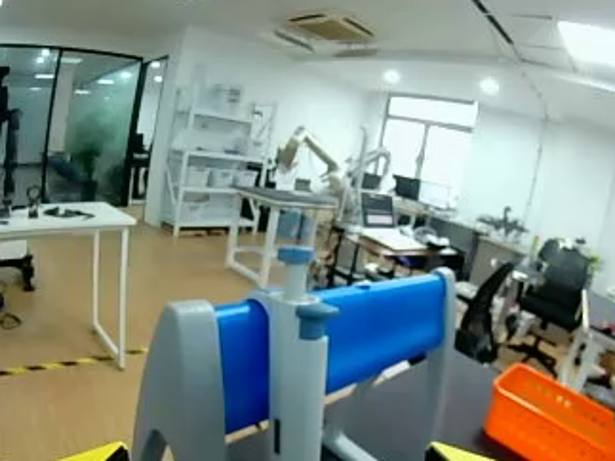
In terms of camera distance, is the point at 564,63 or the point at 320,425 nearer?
the point at 320,425

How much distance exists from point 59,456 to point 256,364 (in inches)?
56.52

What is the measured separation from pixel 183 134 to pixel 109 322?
2.92 meters

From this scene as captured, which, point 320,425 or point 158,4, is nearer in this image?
point 320,425

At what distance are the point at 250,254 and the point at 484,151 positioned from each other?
3.58 metres

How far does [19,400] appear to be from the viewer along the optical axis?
1.29m

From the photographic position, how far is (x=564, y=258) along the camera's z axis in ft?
9.61

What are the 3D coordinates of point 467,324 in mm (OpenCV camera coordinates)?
(610, 335, 1418)

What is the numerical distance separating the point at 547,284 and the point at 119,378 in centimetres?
302.7

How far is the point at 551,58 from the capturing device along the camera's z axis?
304.0cm

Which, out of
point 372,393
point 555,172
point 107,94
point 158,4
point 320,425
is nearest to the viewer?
point 320,425

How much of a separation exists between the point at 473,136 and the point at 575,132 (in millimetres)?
1557

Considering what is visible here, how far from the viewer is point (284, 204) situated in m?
3.18

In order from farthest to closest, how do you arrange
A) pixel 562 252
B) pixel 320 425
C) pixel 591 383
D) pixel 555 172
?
1. pixel 555 172
2. pixel 562 252
3. pixel 591 383
4. pixel 320 425

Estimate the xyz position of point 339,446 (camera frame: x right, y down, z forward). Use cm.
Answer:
(4.5, 27.3, 46.2)

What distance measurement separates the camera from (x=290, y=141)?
2915 mm

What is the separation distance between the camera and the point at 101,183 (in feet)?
17.37

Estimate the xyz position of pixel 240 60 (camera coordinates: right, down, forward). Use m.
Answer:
(-0.794, -2.200, 4.795)

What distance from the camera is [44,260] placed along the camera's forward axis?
292.6 cm

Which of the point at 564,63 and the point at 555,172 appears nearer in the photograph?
the point at 564,63

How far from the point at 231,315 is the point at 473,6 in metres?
3.35

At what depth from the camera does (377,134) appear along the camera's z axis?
6525mm

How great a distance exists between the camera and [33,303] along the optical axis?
84.76 inches
